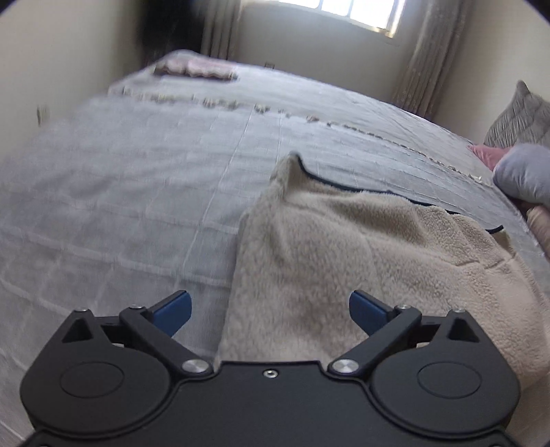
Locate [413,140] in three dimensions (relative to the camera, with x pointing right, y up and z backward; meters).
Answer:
(0.494, 0.312, -0.730)

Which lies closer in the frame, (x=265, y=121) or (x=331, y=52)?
(x=265, y=121)

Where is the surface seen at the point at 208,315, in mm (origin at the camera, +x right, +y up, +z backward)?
(-52, -71, -204)

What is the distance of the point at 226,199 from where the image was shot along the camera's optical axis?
1.021 feet

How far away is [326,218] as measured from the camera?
26.2 centimetres

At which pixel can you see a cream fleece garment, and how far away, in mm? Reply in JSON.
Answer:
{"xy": [361, 254], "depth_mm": 225}

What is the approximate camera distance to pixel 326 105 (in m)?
0.757

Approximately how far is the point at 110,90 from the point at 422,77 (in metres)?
2.263

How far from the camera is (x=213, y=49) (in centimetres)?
159.6

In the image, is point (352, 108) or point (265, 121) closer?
point (265, 121)

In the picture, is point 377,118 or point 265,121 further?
point 377,118

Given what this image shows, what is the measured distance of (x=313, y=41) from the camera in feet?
5.429

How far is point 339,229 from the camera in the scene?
24.6 cm

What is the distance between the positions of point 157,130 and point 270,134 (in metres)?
0.223

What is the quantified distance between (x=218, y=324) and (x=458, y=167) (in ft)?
2.934

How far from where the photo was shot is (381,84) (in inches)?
71.82

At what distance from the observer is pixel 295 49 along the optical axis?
1715 mm

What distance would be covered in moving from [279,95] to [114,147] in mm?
559

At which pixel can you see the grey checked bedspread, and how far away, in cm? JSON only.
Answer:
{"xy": [138, 193], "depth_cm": 28.8}
